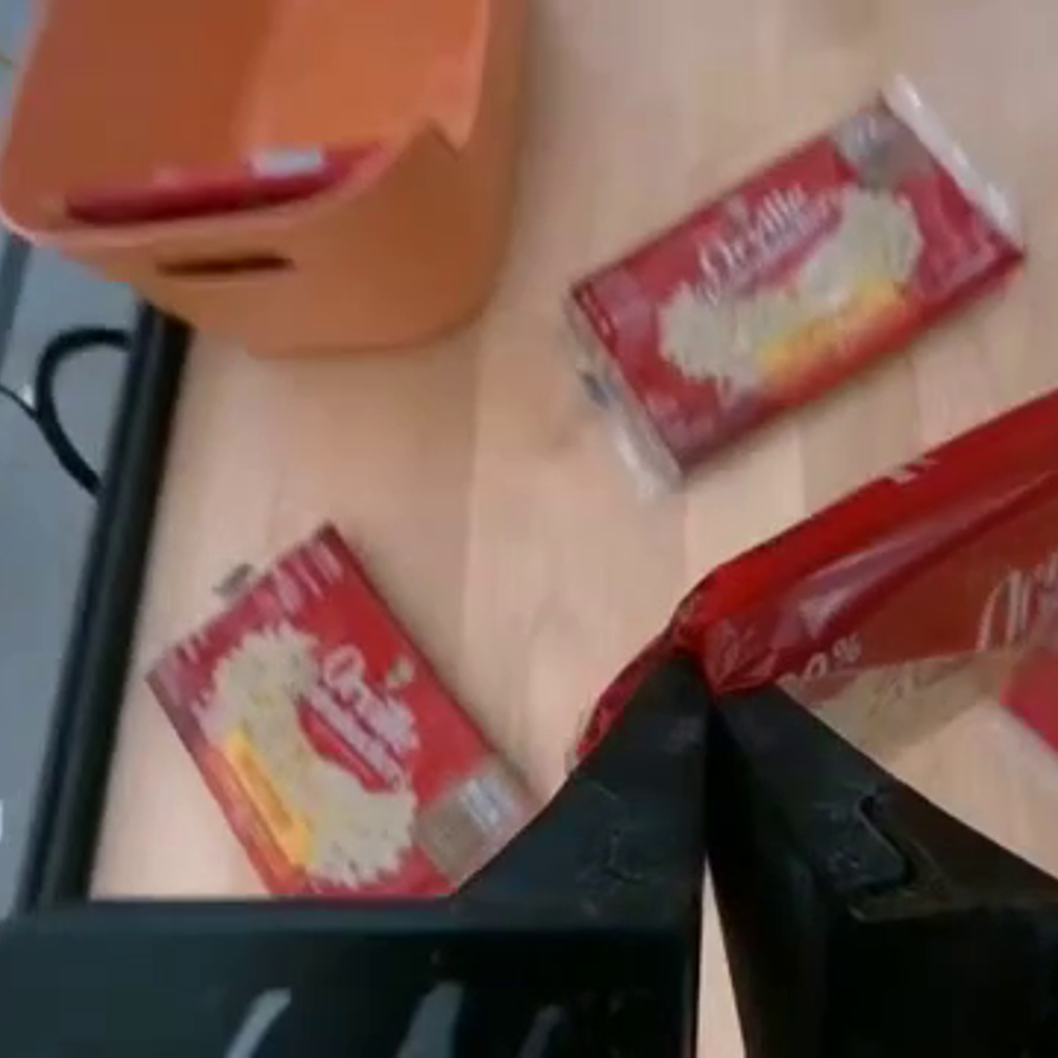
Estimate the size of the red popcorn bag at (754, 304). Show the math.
Physical size ~ 18.1 cm
Endpoints: (599, 402), (972, 168)
Size in pixels = sqrt((972 - 599)**2 + (402 - 168)**2) = 440 px
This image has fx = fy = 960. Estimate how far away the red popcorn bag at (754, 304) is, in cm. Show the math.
Depth = focal length * physical size / size in pixels = 960 * 18.1 / 440 = 39.5 cm
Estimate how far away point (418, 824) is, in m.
0.355
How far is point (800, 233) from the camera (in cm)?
39.6
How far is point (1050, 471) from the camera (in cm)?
12.3
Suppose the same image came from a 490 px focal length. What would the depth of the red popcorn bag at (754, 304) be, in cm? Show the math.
Depth = focal length * physical size / size in pixels = 490 * 18.1 / 440 = 20.2 cm
